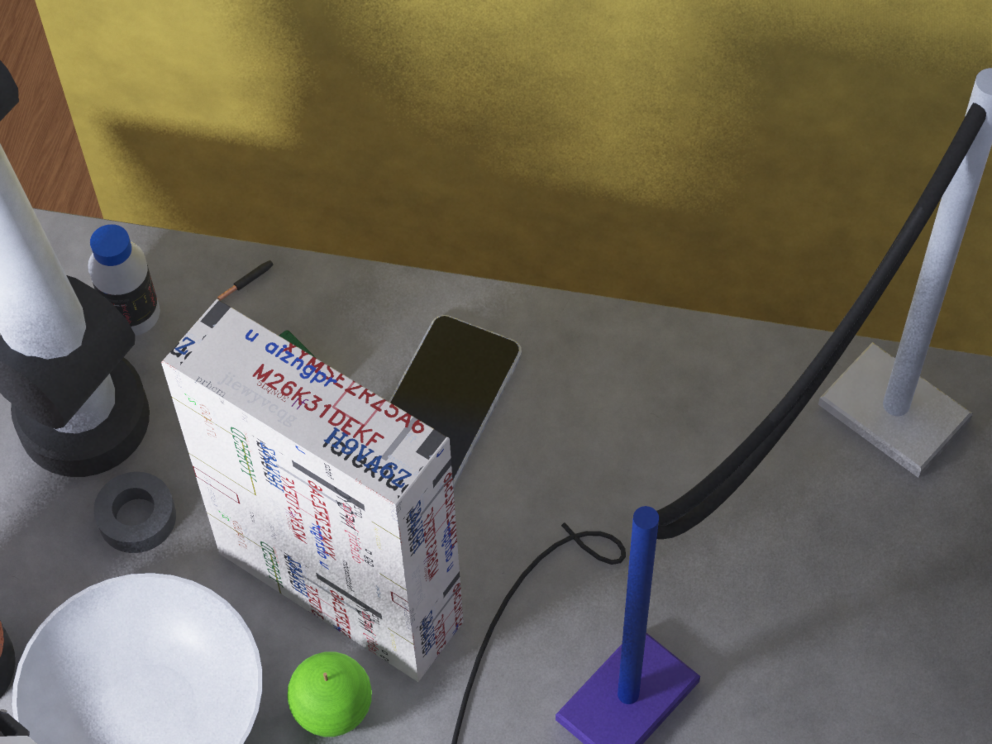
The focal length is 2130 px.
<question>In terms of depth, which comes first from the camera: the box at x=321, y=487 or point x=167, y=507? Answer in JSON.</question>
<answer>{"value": "box at x=321, y=487"}</answer>
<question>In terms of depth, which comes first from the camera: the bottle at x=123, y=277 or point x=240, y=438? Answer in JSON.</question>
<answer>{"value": "point x=240, y=438"}</answer>
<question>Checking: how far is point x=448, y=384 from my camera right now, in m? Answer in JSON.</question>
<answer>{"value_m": 1.67}</answer>
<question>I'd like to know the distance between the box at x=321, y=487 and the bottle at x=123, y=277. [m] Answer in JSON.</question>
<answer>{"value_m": 0.36}</answer>
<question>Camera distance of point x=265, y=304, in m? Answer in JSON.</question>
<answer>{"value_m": 1.72}</answer>
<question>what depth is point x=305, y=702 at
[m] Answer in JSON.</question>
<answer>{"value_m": 1.49}</answer>
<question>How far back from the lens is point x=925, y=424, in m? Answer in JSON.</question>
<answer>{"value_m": 1.64}</answer>
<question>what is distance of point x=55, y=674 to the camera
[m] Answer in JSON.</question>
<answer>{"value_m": 1.54}</answer>
